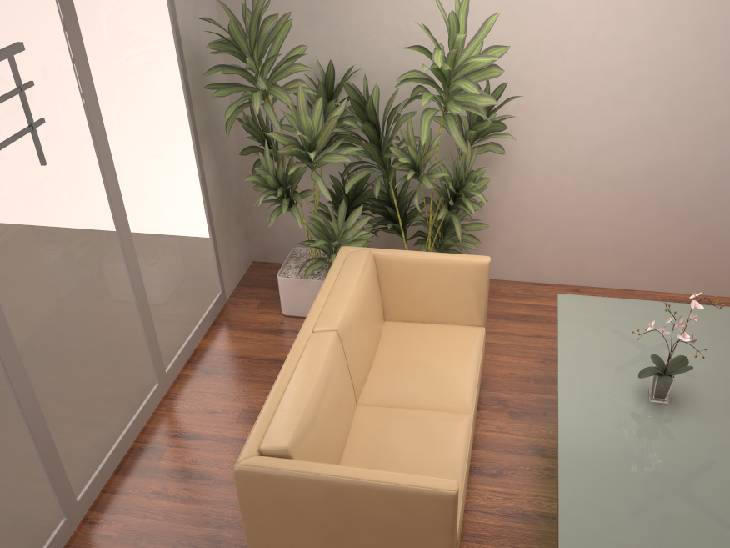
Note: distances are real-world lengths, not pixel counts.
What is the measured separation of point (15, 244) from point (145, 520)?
1.47m

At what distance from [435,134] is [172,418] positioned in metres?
2.46

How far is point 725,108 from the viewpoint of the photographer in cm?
448

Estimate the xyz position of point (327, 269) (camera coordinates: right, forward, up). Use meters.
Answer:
(-0.26, 5.04, 0.03)

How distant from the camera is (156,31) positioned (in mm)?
4073

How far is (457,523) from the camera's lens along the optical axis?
2978 mm

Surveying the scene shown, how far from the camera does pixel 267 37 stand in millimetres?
4201

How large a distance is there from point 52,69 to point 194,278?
5.76 feet

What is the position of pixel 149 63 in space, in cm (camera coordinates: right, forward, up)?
(-114, 402, 110)

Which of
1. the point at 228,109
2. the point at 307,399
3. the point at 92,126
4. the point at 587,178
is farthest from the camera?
the point at 587,178

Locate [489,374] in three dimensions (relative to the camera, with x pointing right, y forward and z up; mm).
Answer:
(760, 4441, -615)

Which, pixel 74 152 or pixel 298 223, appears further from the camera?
pixel 298 223

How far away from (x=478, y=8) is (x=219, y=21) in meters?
1.65

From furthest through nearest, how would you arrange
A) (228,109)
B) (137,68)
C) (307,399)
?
(228,109) > (137,68) > (307,399)

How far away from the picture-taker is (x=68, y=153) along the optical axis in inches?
132

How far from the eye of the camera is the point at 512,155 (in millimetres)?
4901

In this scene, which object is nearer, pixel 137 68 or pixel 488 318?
pixel 137 68

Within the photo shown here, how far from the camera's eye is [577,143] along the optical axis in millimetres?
4771

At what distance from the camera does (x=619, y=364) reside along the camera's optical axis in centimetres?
359

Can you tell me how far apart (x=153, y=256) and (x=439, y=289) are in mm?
1614

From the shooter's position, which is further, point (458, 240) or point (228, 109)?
point (458, 240)

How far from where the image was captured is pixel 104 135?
362 centimetres

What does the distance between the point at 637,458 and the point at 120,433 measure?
261 centimetres
